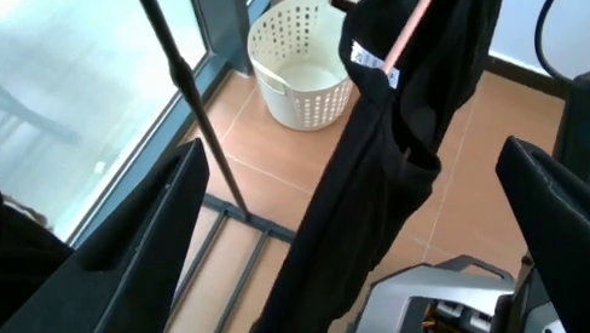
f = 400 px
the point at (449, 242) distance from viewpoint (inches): 56.0
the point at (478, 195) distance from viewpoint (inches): 59.1
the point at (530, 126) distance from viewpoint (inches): 63.8
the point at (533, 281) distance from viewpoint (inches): 17.5
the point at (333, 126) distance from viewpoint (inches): 65.8
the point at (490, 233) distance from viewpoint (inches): 56.2
